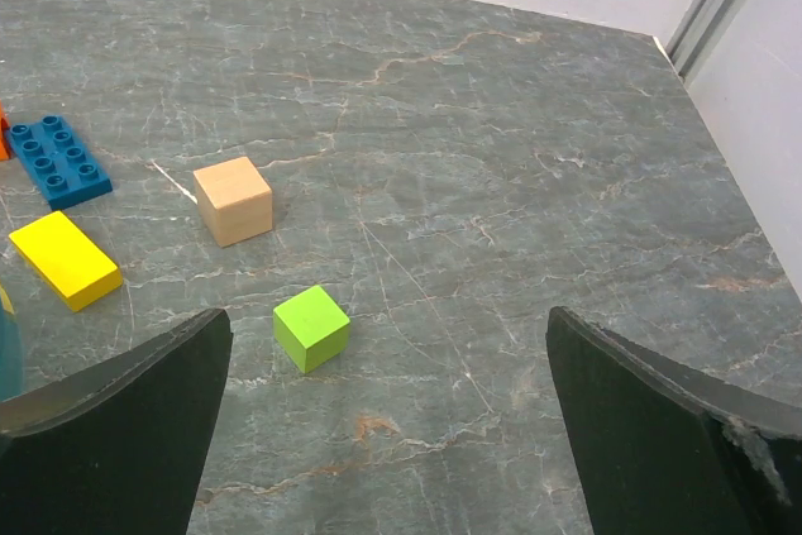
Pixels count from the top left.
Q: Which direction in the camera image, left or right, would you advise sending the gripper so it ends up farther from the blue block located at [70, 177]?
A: right
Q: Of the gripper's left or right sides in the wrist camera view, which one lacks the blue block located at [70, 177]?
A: right
